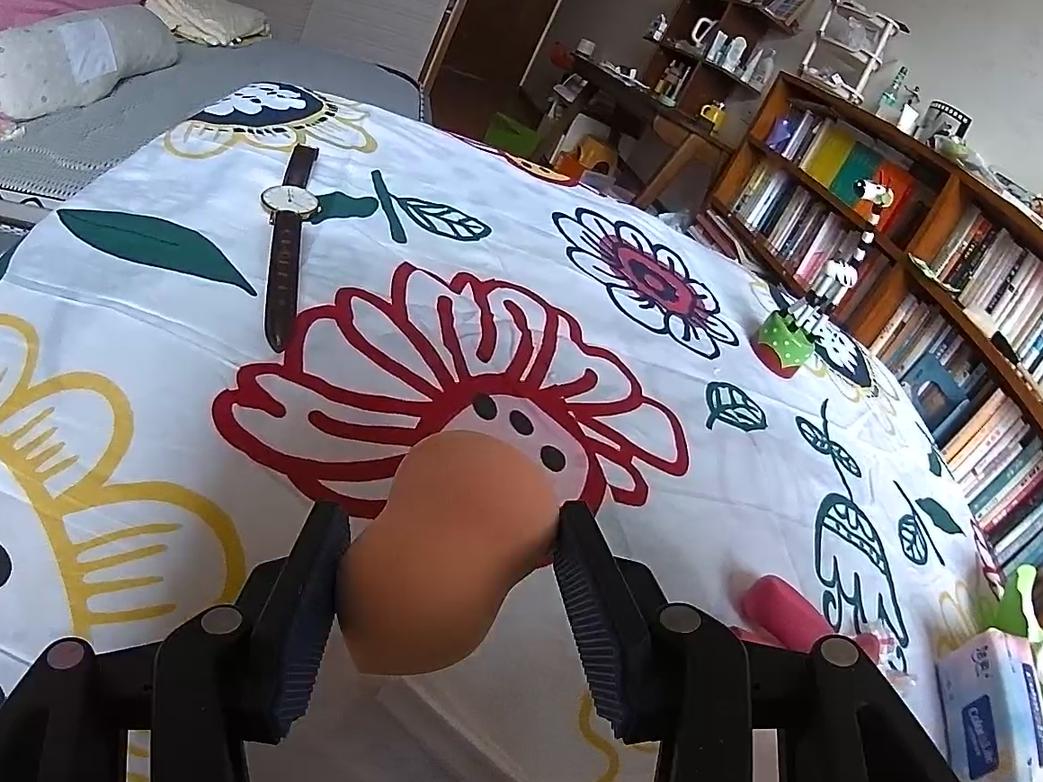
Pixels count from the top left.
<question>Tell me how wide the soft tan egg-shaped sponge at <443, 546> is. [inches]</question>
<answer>1.2 in</answer>
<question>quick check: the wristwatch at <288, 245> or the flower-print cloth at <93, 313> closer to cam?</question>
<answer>The flower-print cloth</answer>
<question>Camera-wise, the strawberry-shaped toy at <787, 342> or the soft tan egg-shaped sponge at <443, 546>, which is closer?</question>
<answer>The soft tan egg-shaped sponge</answer>
